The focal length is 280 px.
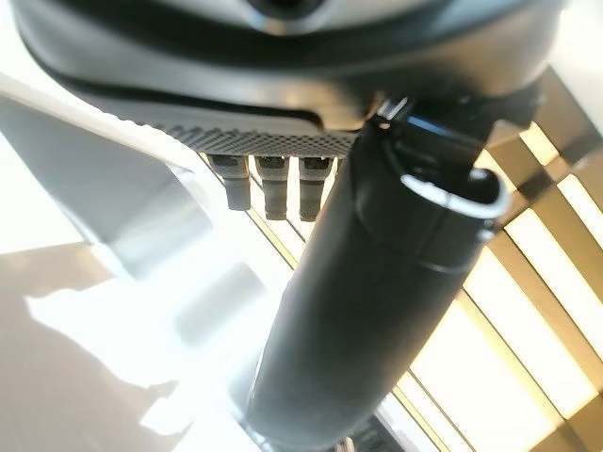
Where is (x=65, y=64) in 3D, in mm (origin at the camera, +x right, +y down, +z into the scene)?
(-42, -29, 47)

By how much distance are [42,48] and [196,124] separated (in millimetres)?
26

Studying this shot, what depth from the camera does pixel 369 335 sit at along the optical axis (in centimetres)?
5.9

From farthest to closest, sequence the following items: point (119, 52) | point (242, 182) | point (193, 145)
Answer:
point (242, 182) → point (193, 145) → point (119, 52)

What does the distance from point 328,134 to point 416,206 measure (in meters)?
0.030

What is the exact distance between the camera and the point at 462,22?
4.1 cm

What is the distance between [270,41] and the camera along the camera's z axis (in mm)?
42

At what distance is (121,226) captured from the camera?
503 millimetres

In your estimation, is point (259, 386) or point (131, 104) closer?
point (131, 104)

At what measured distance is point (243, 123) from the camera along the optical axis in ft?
0.204

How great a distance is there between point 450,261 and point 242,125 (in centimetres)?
5.1

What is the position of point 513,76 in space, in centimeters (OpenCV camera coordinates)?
(3.3, -2.7, 4.8)

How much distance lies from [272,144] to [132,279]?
547mm

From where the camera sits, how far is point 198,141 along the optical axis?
2.93 inches

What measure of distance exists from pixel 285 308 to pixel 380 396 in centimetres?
3.2

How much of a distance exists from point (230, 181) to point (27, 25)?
0.322ft

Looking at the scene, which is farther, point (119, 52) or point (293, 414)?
point (293, 414)

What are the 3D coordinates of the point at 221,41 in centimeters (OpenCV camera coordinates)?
(-1.4, -2.9, 4.2)

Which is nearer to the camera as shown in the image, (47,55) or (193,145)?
(47,55)

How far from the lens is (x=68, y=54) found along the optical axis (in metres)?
0.045

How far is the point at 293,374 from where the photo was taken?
0.238 feet

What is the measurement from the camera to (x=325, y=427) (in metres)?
0.078

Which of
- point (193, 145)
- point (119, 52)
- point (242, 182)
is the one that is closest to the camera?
point (119, 52)
